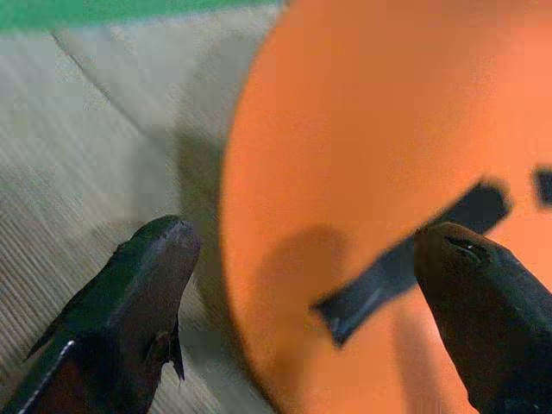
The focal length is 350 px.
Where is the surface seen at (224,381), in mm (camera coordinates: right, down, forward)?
(-16, 51, 105)

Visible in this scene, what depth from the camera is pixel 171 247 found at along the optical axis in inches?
3.28

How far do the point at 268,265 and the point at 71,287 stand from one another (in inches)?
2.49

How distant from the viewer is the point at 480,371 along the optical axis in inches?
2.84

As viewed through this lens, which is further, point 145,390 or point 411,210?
point 411,210

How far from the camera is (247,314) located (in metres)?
0.105

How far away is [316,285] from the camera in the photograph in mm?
119

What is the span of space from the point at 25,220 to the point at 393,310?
0.435 feet

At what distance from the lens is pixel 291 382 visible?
0.103 metres

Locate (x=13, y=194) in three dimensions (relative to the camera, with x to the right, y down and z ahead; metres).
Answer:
(-0.097, -0.005, 0.128)

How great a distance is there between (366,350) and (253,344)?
1.53 inches

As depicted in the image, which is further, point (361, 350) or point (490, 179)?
point (490, 179)

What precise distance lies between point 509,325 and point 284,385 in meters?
0.063

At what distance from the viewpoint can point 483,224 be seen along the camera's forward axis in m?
0.144

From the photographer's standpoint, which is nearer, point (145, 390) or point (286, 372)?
point (145, 390)

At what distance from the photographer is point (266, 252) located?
114mm

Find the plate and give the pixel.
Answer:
(362, 129)

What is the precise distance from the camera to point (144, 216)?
0.136 m
